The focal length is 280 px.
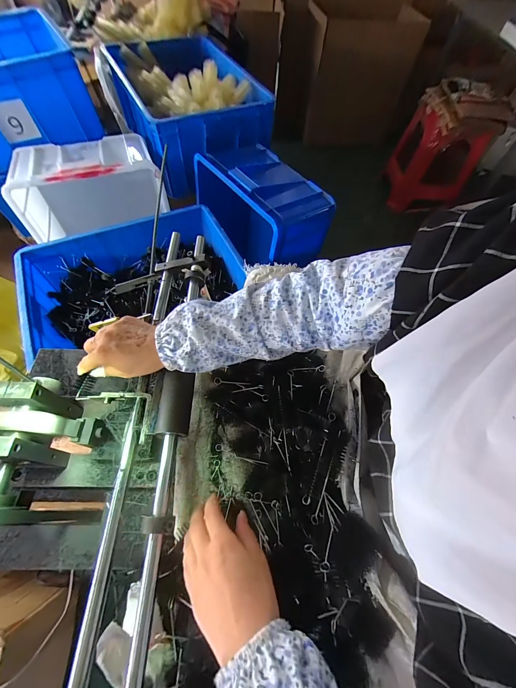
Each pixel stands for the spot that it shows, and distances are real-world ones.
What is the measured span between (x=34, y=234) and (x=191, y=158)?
526 millimetres

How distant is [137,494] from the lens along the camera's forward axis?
406mm

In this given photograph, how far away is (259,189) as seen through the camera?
2.510ft

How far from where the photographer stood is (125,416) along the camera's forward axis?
41.9 cm

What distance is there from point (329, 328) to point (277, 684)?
0.281m

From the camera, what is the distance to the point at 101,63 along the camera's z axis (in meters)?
1.047

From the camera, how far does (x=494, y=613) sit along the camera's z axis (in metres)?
0.140

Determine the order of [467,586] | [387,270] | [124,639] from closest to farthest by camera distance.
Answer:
[467,586] → [387,270] → [124,639]

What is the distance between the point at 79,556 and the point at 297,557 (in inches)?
11.33

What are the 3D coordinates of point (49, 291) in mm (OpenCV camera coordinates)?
(-580, -146, 782)

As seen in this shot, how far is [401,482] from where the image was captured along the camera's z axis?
0.712 ft

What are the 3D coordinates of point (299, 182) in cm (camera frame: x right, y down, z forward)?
(12.6, -48.4, 84.4)

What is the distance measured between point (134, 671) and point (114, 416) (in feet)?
0.878

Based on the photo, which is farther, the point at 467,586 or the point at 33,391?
the point at 33,391

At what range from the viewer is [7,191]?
738 mm

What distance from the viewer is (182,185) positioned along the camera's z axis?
0.936 m

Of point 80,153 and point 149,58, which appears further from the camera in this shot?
point 149,58

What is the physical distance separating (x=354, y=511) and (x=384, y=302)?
235mm

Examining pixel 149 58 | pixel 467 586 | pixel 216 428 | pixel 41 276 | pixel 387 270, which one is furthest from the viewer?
pixel 149 58

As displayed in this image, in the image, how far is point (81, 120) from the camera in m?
0.890

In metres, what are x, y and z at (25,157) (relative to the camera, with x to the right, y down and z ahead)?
(-0.665, -0.534, 0.806)

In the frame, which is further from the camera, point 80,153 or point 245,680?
point 80,153

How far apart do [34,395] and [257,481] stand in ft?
1.012
